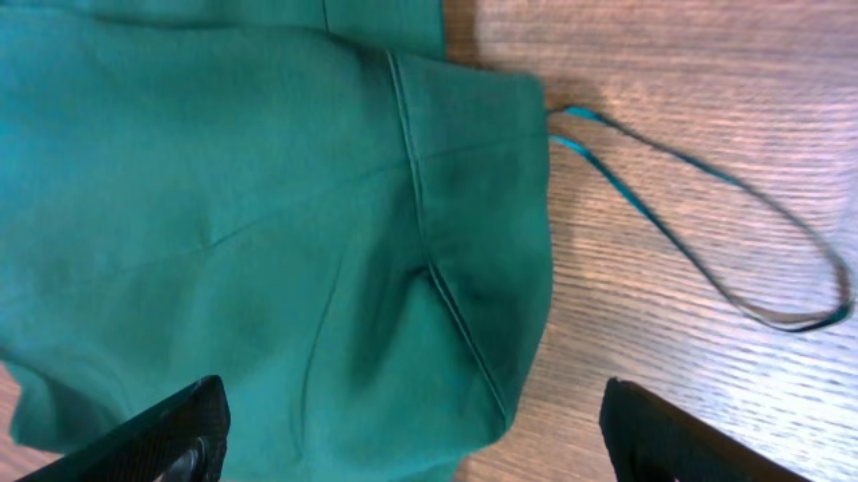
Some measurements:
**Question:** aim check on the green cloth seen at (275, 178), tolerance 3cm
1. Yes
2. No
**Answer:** 2.

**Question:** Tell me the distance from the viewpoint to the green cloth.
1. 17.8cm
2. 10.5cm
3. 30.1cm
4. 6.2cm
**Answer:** 1.

